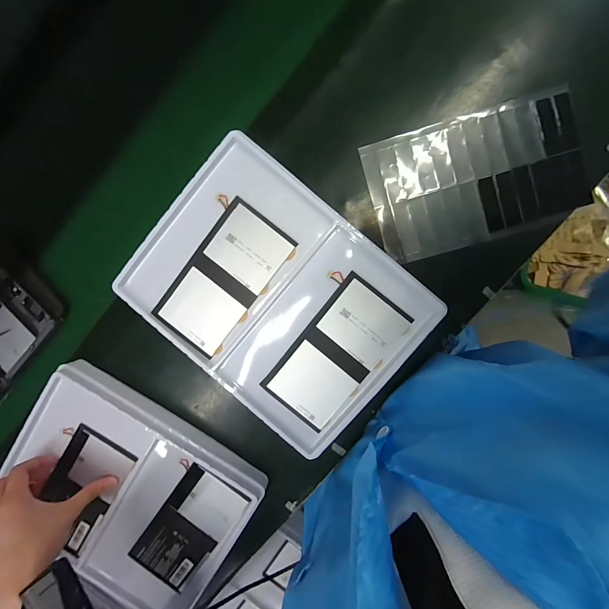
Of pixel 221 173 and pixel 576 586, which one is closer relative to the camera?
pixel 576 586

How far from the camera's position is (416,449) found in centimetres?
26.6

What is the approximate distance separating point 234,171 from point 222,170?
0.014 metres

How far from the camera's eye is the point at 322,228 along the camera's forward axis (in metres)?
0.336

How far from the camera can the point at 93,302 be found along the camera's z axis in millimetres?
420

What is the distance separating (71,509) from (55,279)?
0.305 m

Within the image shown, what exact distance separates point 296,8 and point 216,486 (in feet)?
2.259

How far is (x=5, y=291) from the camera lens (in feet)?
1.399

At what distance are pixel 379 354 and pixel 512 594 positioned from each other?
0.697ft

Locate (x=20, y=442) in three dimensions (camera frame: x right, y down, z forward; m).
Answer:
(-0.386, 0.188, 0.400)

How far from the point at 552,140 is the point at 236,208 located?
0.395m

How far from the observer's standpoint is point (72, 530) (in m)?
0.405

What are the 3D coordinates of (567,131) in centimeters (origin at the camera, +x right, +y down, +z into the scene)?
(32.2, -21.3, 36.2)

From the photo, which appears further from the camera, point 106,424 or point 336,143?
point 106,424

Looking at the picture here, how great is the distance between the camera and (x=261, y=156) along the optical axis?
33.5cm

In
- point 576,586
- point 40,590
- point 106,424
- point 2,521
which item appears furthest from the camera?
point 106,424

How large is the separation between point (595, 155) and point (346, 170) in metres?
0.301

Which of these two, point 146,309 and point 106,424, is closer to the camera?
point 146,309

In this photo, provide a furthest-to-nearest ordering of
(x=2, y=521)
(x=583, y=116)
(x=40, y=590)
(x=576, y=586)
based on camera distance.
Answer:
(x=583, y=116), (x=2, y=521), (x=40, y=590), (x=576, y=586)

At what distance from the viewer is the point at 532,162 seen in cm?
36.7

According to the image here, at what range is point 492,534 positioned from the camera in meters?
0.166

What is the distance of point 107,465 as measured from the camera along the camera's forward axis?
1.319ft

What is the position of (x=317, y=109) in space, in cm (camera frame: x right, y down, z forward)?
(1.7, -25.9, 39.1)
